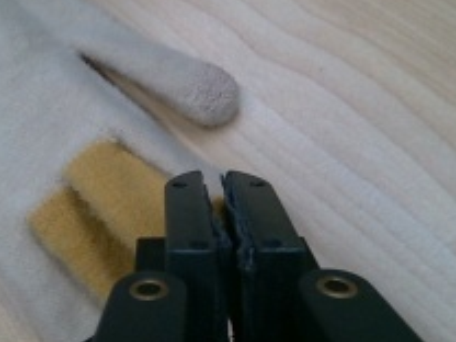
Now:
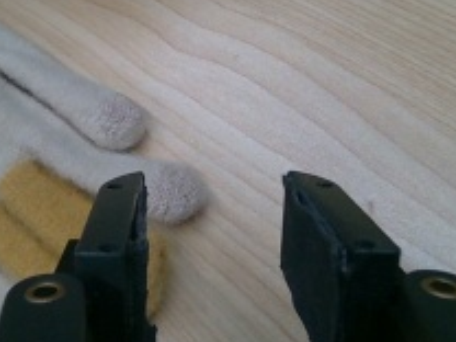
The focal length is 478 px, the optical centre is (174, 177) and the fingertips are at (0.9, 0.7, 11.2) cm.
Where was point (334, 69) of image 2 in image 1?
[426, 93]
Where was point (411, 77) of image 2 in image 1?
out of view
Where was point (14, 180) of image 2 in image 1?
[90, 164]
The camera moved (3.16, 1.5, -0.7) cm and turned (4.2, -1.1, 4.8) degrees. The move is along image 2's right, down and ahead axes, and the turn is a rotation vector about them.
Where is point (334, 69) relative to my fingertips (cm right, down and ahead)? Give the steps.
In image 1: (426, 93)
Lens distortion: small
Without the rotation = (426, 93) rotated by (-4.2, 1.1, -4.8) degrees = (428, 107)
Shift in x = 428 - 334 = 94 px
Pixels from centre = 428 - 174 = 254 px
Depth = (focal length * move right - pixels from centre * move ahead) / shift = (478 * 3.16 - 254 * (-0.7)) / 94 = (1510.48 - (-177.8)) / 94 = 1688.28 / 94 = 18.0 cm
Right of the camera = (x - centre x) * depth / focal length = (334 - 174) * 18.0 / 478 = 6.0 cm
Down from the camera = (y - centre y) * depth / focal length = (69 - 177) * 18.0 / 478 = -4.1 cm
Offset = (right, down, depth) - fingertips = (6.0, -4.1, 18.0) - (0.9, 0.7, 11.2) = (5.1, -4.8, 6.8) cm
If I closed now, would that point be between the fingertips? no
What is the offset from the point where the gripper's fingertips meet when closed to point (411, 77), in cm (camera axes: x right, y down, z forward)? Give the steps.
In image 1: out of view, so can't triangulate
Depth by eye ~ 16.8 cm
Right of the camera = (x - centre x) * depth / focal length = (411 - 174) * 16.8 / 478 = 8.3 cm
Down from the camera = (y - centre y) * depth / focal length = (77 - 177) * 16.8 / 478 = -3.5 cm
Offset = (right, down, depth) - fingertips = (8.3, -3.5, 16.8) - (0.9, 0.7, 11.2) = (7.4, -4.2, 5.6) cm
If I closed now, would that point be between the fingertips? no
